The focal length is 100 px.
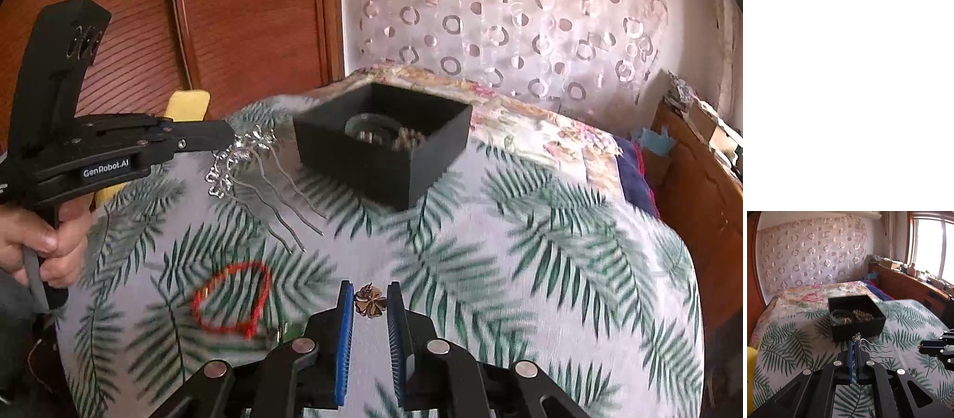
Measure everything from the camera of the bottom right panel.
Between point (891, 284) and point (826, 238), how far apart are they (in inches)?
61.04

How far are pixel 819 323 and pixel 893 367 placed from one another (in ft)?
0.746

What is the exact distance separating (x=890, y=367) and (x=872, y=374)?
0.456 ft

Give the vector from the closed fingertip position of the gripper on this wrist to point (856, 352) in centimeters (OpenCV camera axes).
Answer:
(0.2, -0.3, -3.5)

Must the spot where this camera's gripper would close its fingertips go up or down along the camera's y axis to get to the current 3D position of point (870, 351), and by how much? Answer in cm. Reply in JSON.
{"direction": "down", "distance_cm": 4.1}

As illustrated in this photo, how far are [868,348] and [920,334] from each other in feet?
0.594

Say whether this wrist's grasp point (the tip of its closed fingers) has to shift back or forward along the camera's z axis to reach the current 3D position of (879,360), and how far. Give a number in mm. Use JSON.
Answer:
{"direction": "forward", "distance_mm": 58}

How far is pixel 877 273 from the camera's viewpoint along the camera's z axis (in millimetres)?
1838

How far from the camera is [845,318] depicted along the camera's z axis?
27.6 cm

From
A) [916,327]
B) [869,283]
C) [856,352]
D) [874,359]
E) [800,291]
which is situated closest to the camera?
[856,352]

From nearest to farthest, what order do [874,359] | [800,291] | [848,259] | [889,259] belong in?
[874,359], [800,291], [889,259], [848,259]

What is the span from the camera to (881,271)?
1.775 m

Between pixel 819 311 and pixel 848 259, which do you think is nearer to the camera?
pixel 819 311

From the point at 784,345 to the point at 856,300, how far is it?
25.4 centimetres

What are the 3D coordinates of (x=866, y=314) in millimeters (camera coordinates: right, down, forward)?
(45, 0, 278)

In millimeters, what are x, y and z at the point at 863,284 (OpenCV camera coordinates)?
(191, -445, 1394)

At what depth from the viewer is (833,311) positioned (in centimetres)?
29.3

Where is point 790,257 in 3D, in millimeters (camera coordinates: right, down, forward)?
(-1158, -1113, 1381)

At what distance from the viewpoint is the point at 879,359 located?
0.188 meters

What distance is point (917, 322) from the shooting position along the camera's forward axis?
29.3 cm

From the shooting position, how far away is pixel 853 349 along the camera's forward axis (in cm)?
10.3

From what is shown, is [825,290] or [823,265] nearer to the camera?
[825,290]

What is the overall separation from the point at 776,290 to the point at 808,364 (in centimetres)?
214.2

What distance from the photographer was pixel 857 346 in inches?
4.02

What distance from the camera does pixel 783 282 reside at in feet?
5.215

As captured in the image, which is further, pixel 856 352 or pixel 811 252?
pixel 811 252

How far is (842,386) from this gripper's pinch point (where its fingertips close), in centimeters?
9.1
